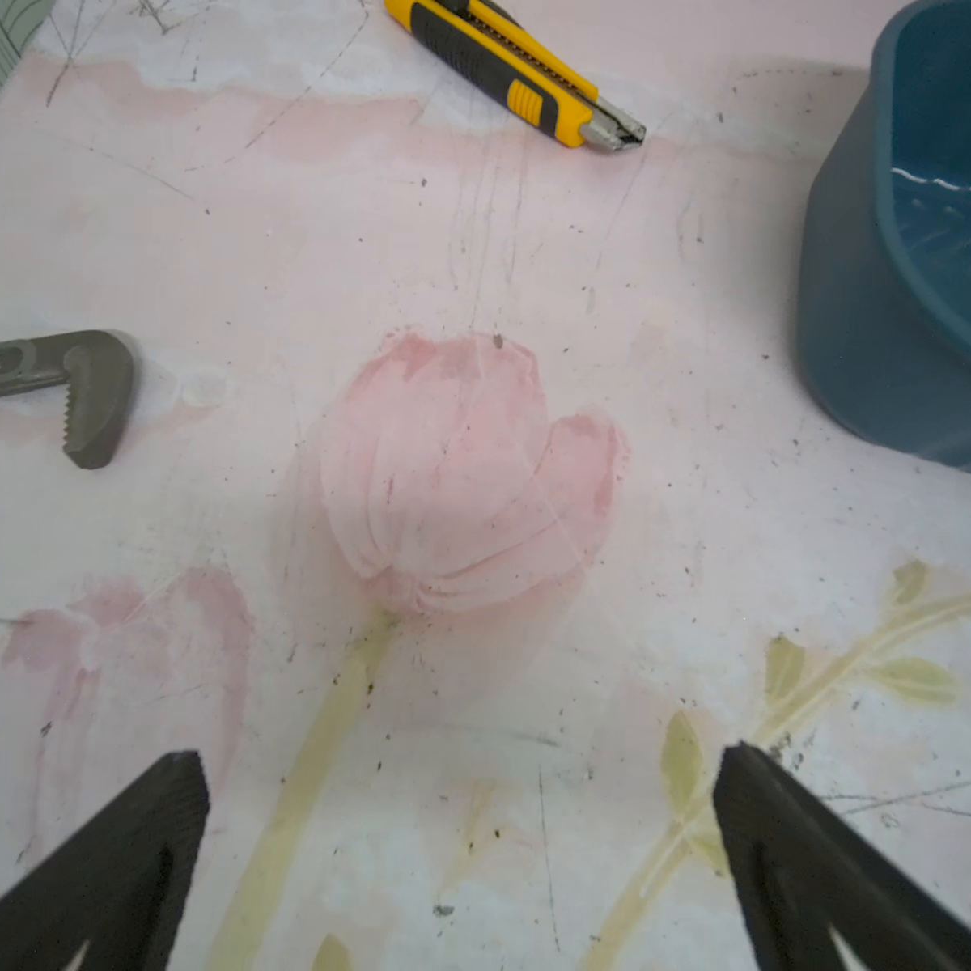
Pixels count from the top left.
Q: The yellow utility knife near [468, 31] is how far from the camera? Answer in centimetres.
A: 25.6
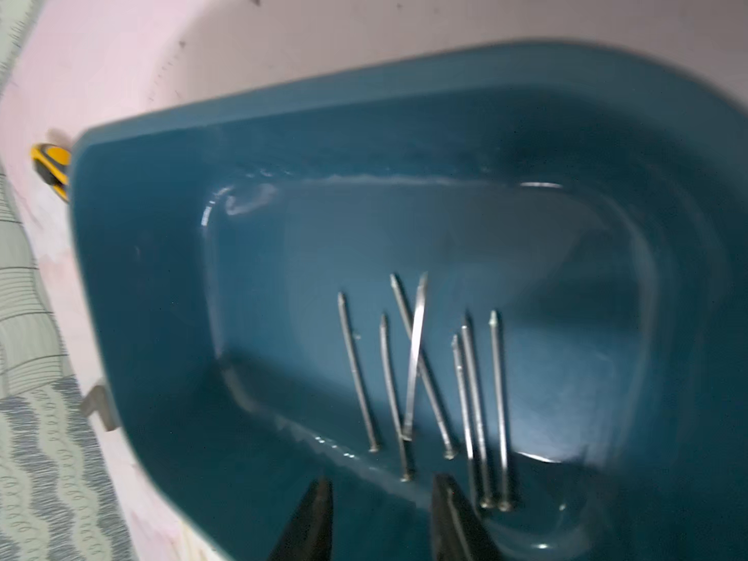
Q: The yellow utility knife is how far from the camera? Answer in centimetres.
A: 28.3
